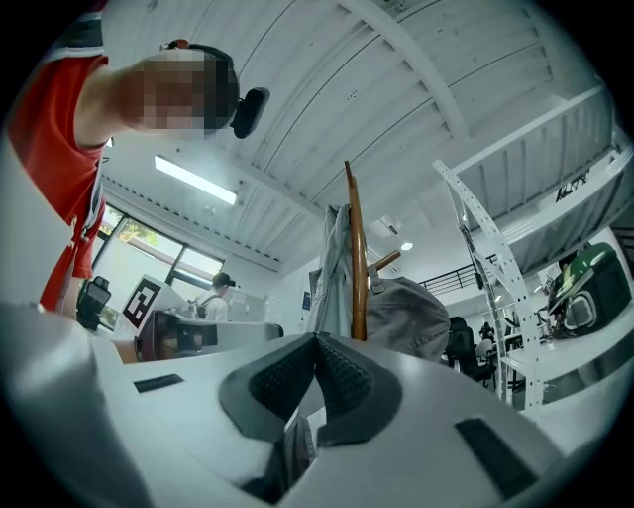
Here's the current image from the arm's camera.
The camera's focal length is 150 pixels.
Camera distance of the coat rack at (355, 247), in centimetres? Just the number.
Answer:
33.9
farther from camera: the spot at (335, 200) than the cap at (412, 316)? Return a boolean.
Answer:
true
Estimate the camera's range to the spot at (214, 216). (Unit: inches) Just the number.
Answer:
89.7
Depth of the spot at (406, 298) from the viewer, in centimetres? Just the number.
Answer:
20.6
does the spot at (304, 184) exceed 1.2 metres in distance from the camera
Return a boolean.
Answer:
true
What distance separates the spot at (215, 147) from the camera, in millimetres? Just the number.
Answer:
1306
